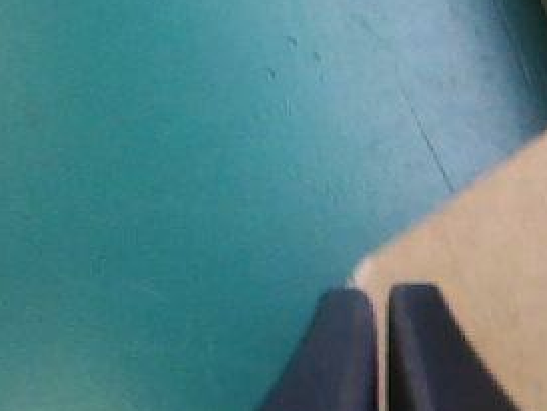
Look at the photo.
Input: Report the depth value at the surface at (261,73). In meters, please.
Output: 0.336 m.
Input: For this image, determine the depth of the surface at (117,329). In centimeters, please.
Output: 33.3 cm.
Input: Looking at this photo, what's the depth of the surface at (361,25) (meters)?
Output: 0.332 m.
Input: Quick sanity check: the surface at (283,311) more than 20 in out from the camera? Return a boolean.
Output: False
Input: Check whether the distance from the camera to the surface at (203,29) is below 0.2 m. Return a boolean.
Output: False
